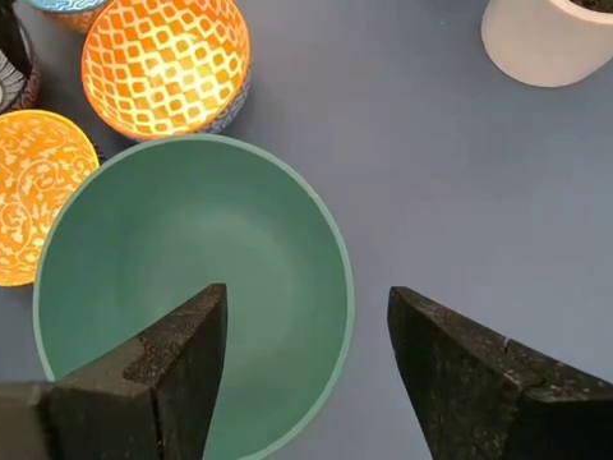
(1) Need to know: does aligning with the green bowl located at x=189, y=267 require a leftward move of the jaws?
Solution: yes
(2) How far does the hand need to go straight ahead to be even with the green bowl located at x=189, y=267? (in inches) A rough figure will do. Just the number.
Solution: 5
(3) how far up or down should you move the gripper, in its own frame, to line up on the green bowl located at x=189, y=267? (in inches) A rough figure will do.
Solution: down 2
